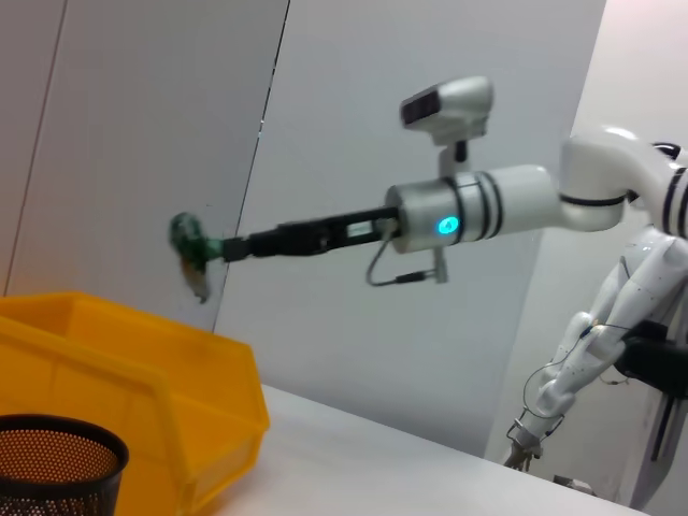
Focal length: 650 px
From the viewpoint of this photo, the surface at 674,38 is 233.2 cm away.
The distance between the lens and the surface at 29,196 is 53.6 cm.
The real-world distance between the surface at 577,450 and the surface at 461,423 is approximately 193.3 cm.
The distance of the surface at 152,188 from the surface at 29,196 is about 17.2 cm.
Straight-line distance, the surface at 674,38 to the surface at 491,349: 200.1 cm.
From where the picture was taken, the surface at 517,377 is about 255.3 cm away.
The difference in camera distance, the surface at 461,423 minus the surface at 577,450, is -169.6 cm.
